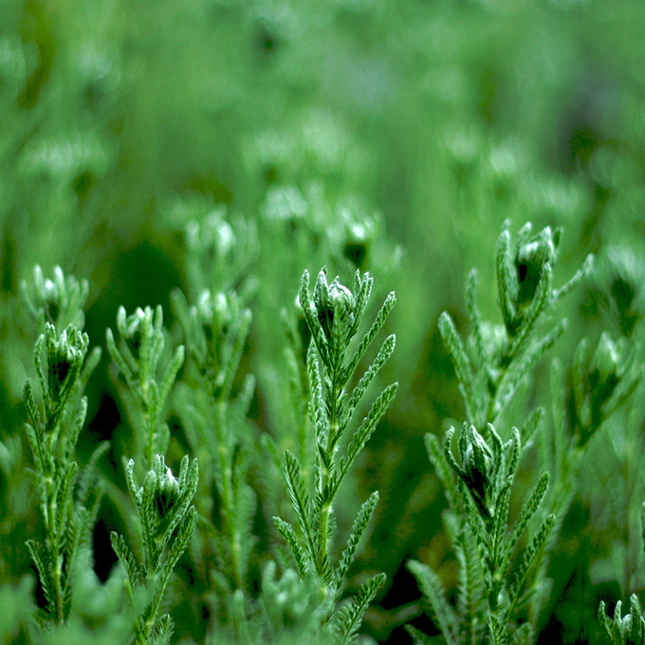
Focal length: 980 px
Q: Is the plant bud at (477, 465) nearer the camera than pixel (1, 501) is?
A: yes
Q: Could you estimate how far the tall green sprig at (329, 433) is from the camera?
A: 27 cm
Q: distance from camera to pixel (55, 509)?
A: 29 cm
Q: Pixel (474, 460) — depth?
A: 27 cm
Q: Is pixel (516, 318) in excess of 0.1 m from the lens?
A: yes
